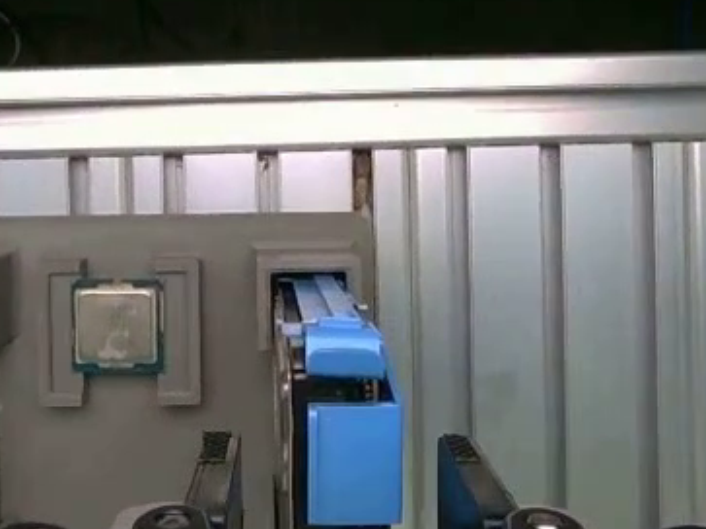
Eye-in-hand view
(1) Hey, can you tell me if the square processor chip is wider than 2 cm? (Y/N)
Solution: Y
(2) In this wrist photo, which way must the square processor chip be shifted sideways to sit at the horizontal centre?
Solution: Right
